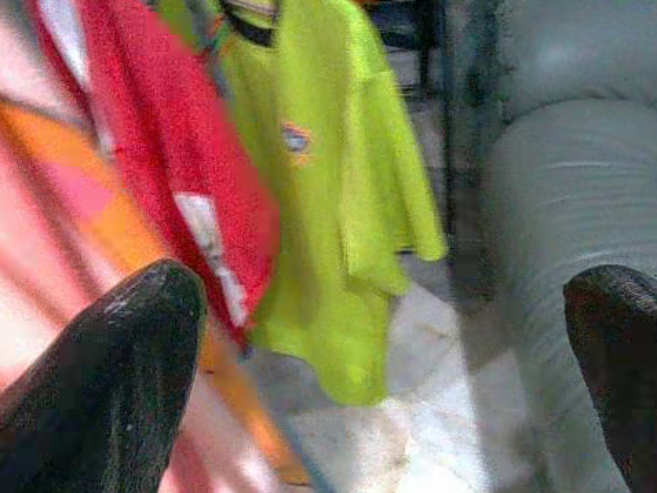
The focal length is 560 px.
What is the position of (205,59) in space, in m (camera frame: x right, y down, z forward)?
(-0.133, -0.201, 0.601)

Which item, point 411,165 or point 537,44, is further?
point 537,44

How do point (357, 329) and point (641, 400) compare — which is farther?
point (357, 329)

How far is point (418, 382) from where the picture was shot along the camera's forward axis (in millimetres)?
922

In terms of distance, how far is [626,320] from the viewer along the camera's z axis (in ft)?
0.268

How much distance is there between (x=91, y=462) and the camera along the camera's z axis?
6.4 centimetres

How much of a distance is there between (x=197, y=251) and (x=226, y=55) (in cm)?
22.2

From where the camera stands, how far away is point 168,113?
538 mm

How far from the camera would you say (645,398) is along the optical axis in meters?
0.077

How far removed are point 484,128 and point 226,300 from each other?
2.113ft

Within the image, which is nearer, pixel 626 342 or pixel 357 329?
pixel 626 342

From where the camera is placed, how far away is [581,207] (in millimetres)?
593

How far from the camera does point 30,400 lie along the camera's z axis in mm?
63

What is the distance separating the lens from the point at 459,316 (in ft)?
3.318

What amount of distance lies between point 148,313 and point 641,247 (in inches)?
21.92

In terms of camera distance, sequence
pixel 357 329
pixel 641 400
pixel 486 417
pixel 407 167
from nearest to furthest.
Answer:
1. pixel 641 400
2. pixel 407 167
3. pixel 357 329
4. pixel 486 417

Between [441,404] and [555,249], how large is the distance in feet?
1.371

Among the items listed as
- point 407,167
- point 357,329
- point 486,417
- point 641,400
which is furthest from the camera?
point 486,417

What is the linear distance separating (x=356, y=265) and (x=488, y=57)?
643 mm

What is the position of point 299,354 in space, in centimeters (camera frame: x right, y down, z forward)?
(-4.3, 15.8, 81.1)

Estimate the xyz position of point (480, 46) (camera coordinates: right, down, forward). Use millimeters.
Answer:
(273, -361, 989)

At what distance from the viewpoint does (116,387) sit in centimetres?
6.8

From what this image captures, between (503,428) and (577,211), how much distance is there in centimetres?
40.7
